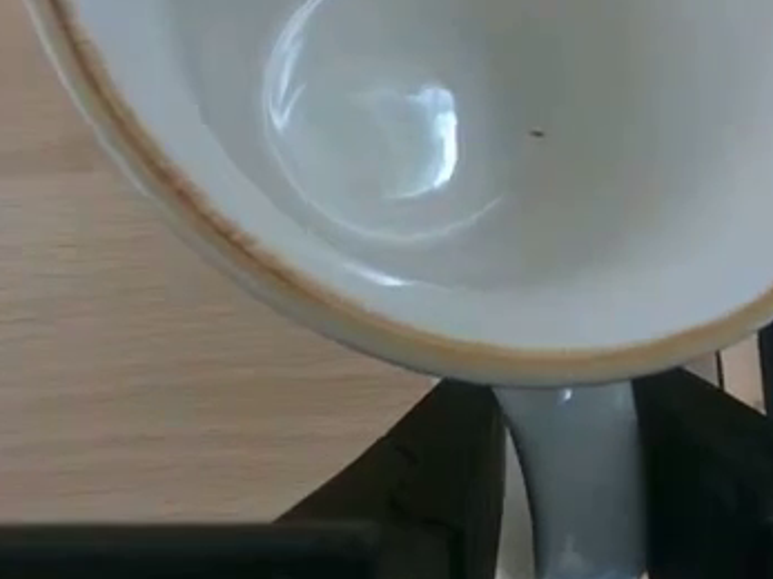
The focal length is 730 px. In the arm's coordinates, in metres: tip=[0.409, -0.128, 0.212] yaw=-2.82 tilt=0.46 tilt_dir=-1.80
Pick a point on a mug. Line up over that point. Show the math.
Mug: pixel (513, 105)
Going straight down, the gripper lands at: (451, 324)
Gap right in the image ≈ -0.004 m
Gap up in the image ≈ 0.040 m
Image right, in the arm's axes = (cos(yaw), sin(yaw)) = (cos(-2.82), sin(-2.82)) = (-0.949, -0.316)
Image up, in the arm's axes = (-sin(yaw), cos(yaw)) = (0.316, -0.949)
Move = gap right × image right + gap up × image up = -0.004 × (-0.949, -0.316) + 0.040 × (0.316, -0.949) = (0.016, -0.037) m
Target = tip + move = (0.409, -0.128) + (0.016, -0.037) = (0.425, -0.165) m
Distance to move = √(0.016² + (-0.037)²) = 0.040 m
Already lined up (within 0.02 m)? 0.040 ≥ 0.02, so no
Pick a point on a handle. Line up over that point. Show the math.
Handle: pixel (571, 426)
Going straight down, the gripper lands at: (451, 324)
Gap right in the image ≈ -0.007 m (measured in the arm's xy plane; from this camera angle, the point appears right of the landing spot)
Gap up in the image ≈ -0.004 m
Image right, in the arm's axes = (cos(yaw), sin(yaw)) = (cos(-2.82), sin(-2.82)) = (-0.949, -0.316)
Image up, in the arm's axes = (-sin(yaw), cos(yaw)) = (0.316, -0.949)
Move = gap right × image right + gap up × image up = -0.007 × (-0.949, -0.316) + (-0.004) × (0.316, -0.949) = (0.005, 0.006) m
Target = tip + move = (0.409, -0.128) + (0.005, 0.006) = (0.414, -0.122) m
Distance to move = √(0.005² + 0.006²) = 0.008 m
Already lined up (within 0.02 m)? 0.008 < 0.02, so yes
